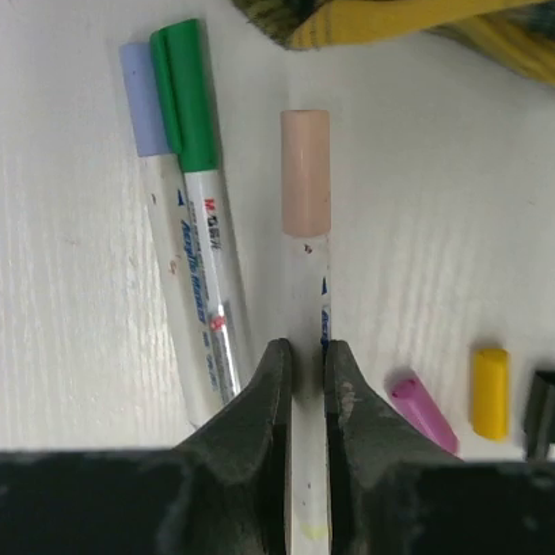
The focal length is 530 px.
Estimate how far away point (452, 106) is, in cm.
16.1
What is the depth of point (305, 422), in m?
0.148
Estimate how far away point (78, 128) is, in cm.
15.5
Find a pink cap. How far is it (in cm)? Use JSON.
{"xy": [409, 395], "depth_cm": 17.8}
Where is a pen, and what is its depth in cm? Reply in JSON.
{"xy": [162, 174], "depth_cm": 15.1}
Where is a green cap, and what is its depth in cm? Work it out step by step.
Position in the image: (177, 45)
Endpoints: (173, 24), (193, 171)
Size in the image = √((193 − 173)² + (171 − 24)²) = 148 px
Real size ≈ 3.9 cm
Depth = focal length × real size ÷ size in the image = 530 × 3.9 ÷ 148 = 14.0 cm
